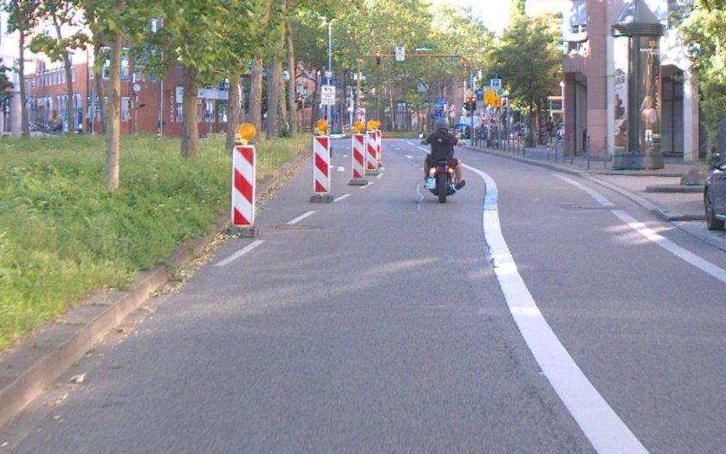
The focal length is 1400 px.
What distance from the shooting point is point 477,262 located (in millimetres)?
15392

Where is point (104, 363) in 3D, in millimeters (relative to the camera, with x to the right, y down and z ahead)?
(-1619, 812, 8924)

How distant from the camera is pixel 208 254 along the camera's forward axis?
15.9 metres

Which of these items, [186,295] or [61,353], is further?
[186,295]

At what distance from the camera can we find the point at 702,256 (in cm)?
1668

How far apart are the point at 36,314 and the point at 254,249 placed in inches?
300

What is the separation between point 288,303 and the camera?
11.9 m

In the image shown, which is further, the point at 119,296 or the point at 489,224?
the point at 489,224

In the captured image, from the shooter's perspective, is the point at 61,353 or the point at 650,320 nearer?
the point at 61,353

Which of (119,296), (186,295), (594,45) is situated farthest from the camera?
(594,45)

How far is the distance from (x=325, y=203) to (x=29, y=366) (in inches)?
732

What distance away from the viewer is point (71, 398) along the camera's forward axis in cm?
784

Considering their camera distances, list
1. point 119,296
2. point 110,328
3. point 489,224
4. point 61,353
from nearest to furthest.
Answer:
point 61,353 → point 110,328 → point 119,296 → point 489,224

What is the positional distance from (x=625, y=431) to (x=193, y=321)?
444 centimetres

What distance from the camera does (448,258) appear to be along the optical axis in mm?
15854

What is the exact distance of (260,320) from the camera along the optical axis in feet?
35.8

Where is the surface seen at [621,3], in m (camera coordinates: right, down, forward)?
(10.06, -8.29, 53.74)

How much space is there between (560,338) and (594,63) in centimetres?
4672

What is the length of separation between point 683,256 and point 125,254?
724 centimetres

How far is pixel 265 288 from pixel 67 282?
2.58 meters

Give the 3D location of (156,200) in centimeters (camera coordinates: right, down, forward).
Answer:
(-258, -32, 1758)

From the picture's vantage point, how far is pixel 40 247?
11.9 m

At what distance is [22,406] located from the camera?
7.44 meters
